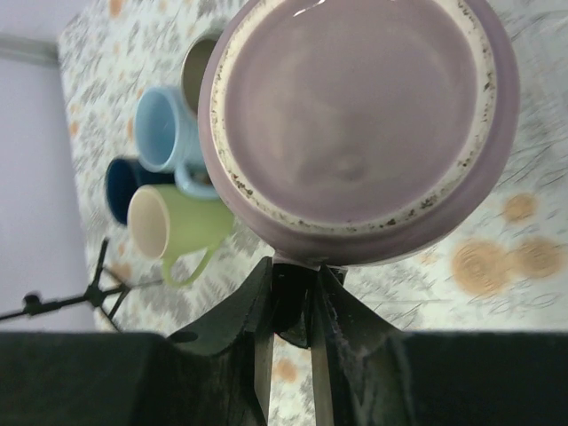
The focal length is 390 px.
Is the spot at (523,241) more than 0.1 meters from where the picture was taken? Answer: yes
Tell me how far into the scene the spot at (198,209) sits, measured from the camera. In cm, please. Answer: About 43.0 centimeters from the camera.
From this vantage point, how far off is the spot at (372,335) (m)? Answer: It's 0.073 meters away.
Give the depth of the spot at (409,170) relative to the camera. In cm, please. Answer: Looks like 11.9 centimeters.
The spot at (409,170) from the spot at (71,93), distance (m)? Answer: I'd say 0.808 meters.
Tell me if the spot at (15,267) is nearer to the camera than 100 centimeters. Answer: yes
